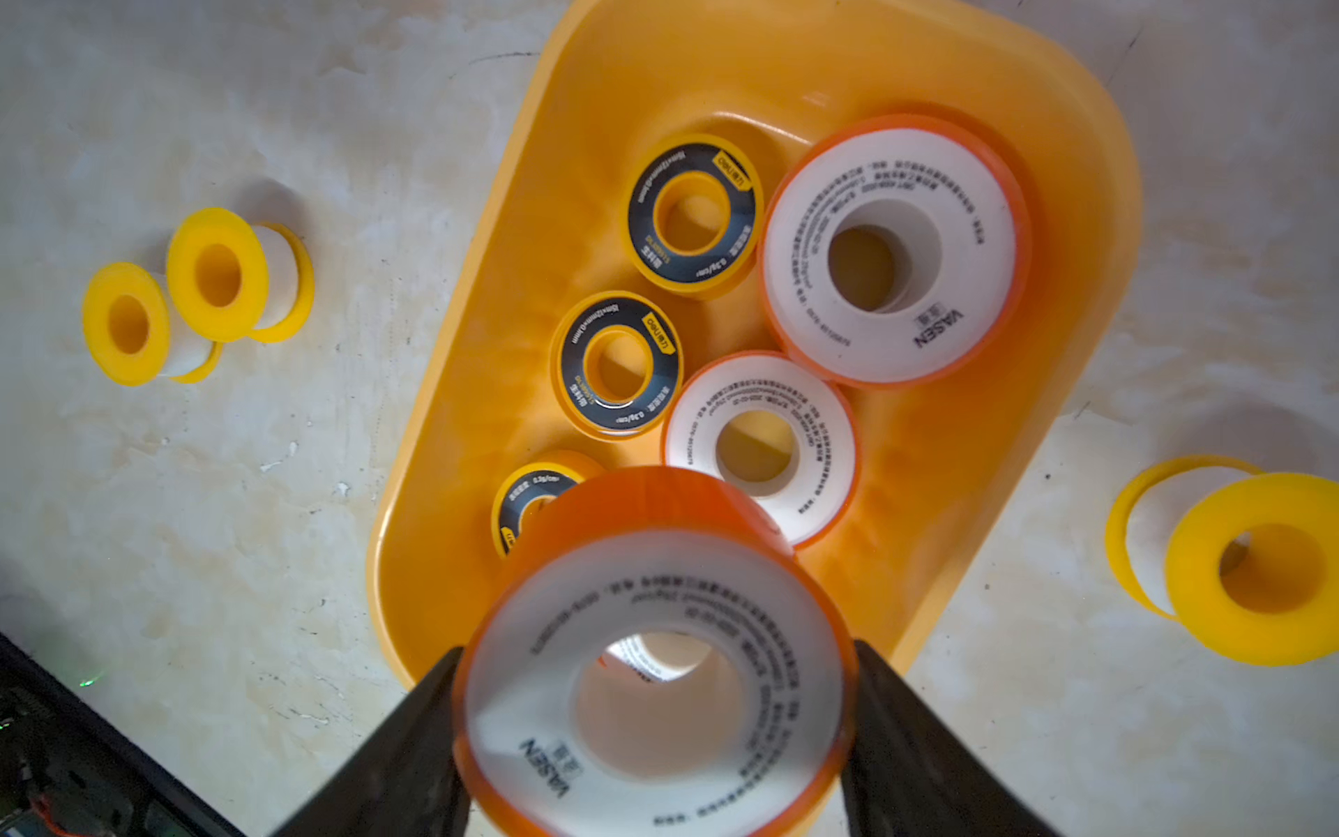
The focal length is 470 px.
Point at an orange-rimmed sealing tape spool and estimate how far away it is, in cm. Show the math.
Pixel: (588, 751)
Edge pixels: (465, 651), (853, 651)
Apparent size = 853 - 465 = 388 px
Physical size ≈ 7.4 cm
Distance from the camera = focal length * physical size / apparent size = 470 * 7.4 / 388 = 9.0 cm
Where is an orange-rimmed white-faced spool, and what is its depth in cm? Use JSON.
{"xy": [909, 181], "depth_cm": 13.7}
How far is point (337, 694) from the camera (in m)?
0.256
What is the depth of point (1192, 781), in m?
0.176
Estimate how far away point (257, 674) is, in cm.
26.7
